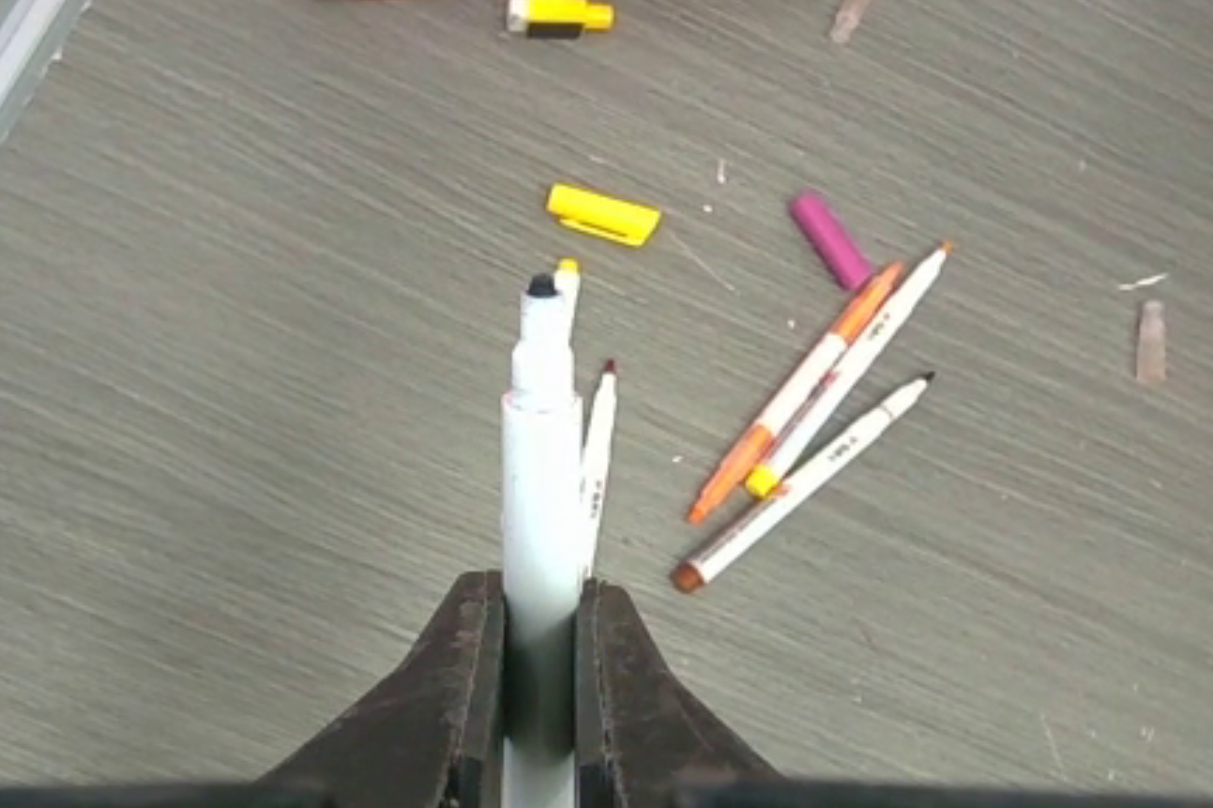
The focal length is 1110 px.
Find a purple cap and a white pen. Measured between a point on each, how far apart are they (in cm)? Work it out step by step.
Purple cap: pixel (848, 266), depth ≈ 42.8 cm
White pen: pixel (699, 570), depth ≈ 39.3 cm
Gap in the image plane ≈ 13.1 cm
Depth gap = 42.8 - 39.3 = 3.5 cm
Straight-line distance = √(gap in the image plane² + depth gap²) = √(13.1² + 3.5²) = 13.6 cm
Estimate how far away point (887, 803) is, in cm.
3.5
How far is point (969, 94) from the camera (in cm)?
46.3
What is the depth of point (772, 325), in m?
0.427
